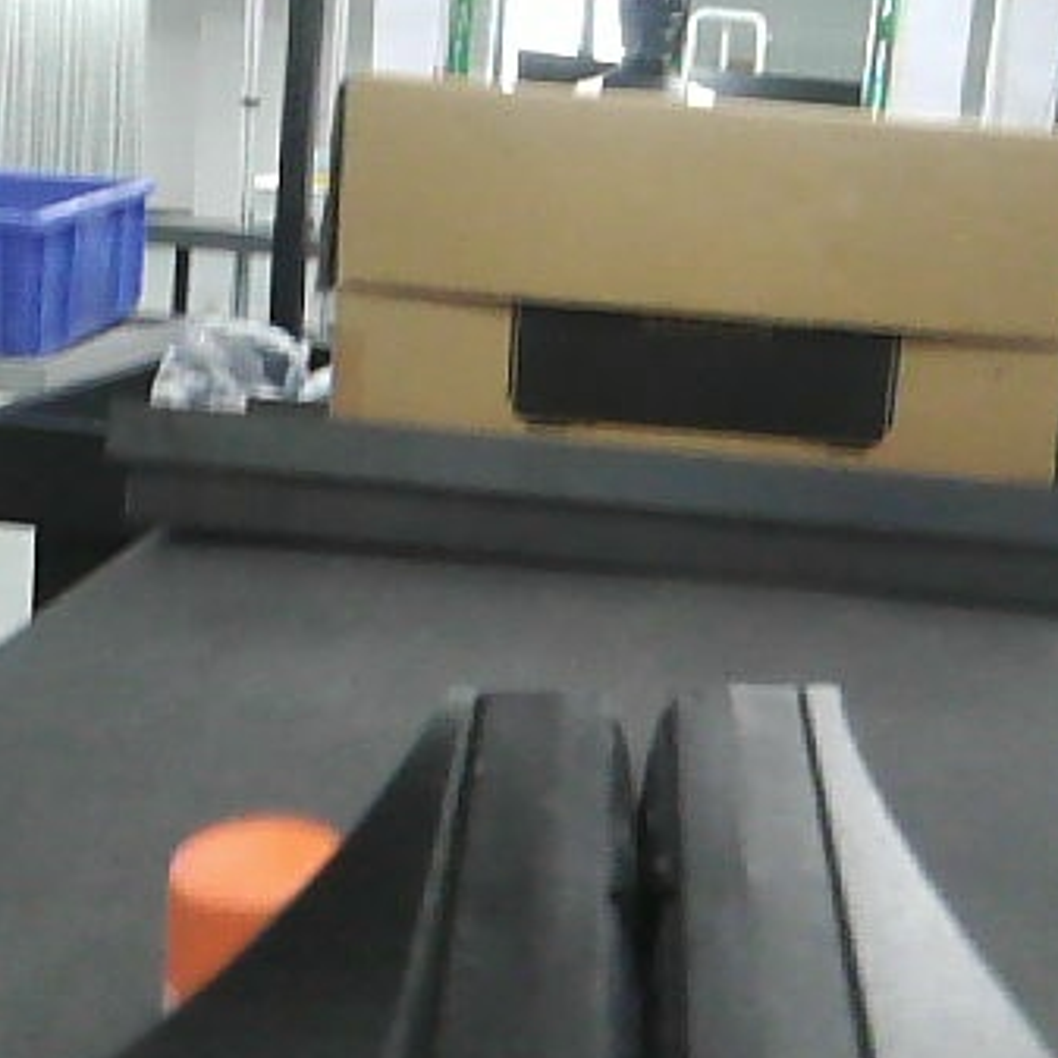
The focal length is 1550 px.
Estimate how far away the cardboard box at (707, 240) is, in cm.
95.9
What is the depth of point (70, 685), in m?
0.725
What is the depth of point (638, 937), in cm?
8.6
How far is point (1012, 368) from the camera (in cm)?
96.8
